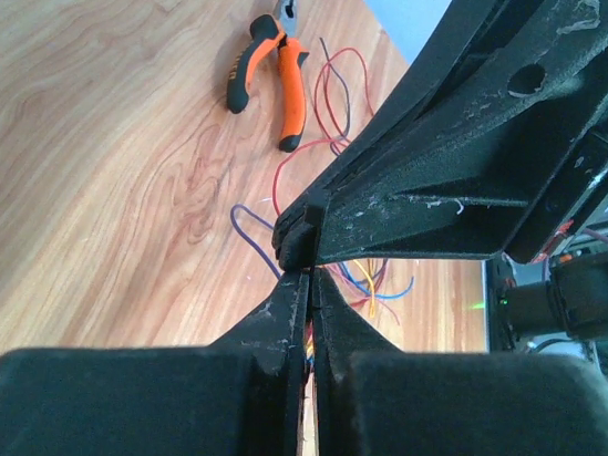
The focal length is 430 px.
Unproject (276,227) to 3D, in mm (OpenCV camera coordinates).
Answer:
(-8, 0, 131)

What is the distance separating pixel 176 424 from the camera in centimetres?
3.2

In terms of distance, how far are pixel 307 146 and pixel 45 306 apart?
0.215 meters

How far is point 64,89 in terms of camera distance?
0.198 metres

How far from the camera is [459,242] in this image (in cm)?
14.6

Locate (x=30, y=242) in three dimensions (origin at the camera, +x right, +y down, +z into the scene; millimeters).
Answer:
(-107, 6, 169)

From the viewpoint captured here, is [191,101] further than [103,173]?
Yes

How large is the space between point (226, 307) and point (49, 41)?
15.4cm

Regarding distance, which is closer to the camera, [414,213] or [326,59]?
[414,213]

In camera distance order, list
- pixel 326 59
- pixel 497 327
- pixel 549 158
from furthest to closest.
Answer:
pixel 497 327
pixel 326 59
pixel 549 158

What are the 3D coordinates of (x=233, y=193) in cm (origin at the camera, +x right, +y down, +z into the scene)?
(-4.2, -2.1, 25.9)

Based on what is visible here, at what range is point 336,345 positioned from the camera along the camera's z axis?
0.079m

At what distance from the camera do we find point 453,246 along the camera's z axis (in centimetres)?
14.5

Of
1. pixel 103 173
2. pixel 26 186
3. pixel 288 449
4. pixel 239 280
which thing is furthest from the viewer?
pixel 239 280

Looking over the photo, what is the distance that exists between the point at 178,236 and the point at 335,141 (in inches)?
7.33

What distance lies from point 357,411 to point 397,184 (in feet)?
0.303

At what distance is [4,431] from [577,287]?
51.8cm

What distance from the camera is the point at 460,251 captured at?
144 mm

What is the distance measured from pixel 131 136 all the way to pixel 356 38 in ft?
1.078

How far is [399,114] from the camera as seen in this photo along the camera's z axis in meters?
0.121

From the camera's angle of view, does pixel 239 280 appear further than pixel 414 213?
Yes

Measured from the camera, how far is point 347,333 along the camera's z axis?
0.283ft

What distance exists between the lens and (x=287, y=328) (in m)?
0.090
